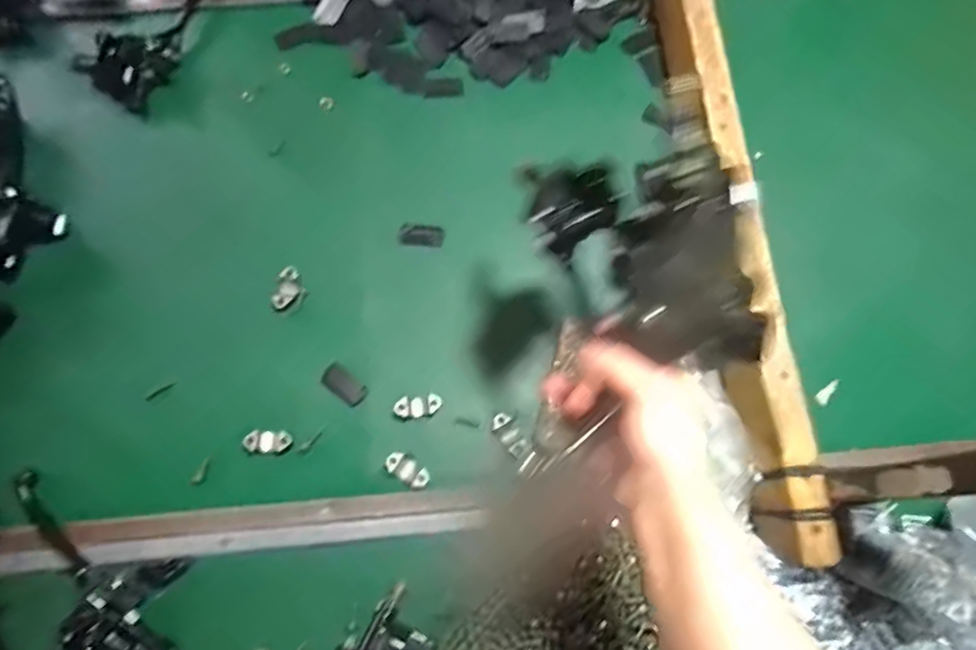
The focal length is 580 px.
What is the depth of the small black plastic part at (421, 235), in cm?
63.4
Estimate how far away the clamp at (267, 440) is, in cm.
56.7
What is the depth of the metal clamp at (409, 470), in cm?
56.4
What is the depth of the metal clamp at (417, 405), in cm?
57.7
